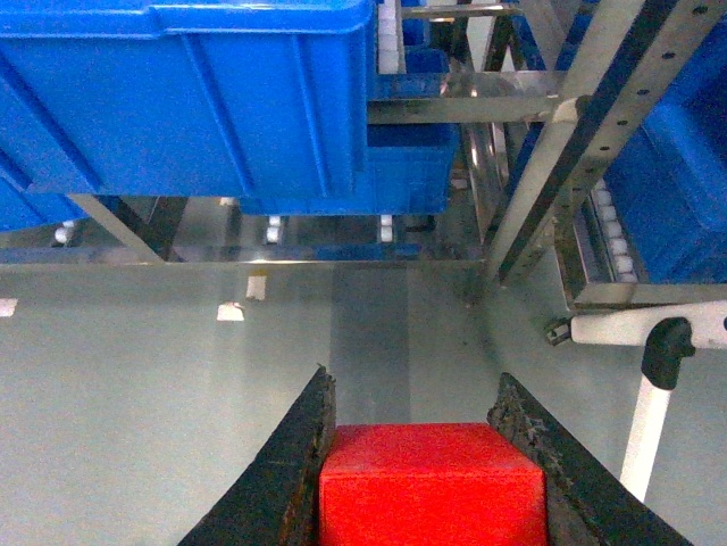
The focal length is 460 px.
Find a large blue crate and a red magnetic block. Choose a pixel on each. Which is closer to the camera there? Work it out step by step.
Large blue crate: pixel (132, 97), depth ≈ 30.7 cm
Red magnetic block: pixel (400, 484), depth ≈ 7.1 cm
Depths: 7.1 < 30.7
Answer: red magnetic block
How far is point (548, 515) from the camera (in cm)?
7.4
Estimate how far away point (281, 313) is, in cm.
108.5
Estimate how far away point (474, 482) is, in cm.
7.2
